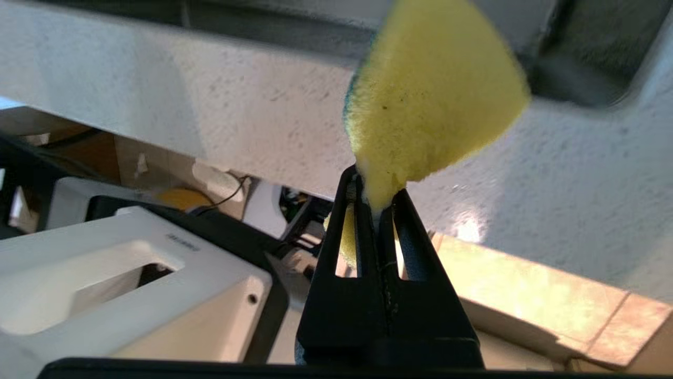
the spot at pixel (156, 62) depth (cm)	27.1
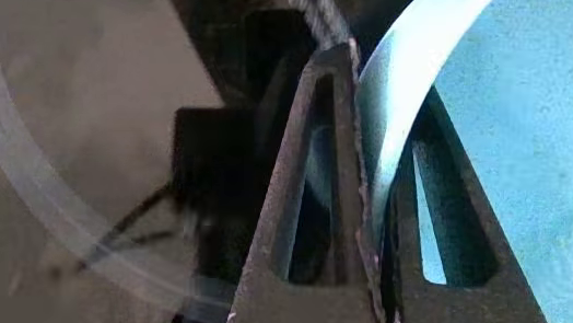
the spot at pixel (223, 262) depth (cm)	22.5
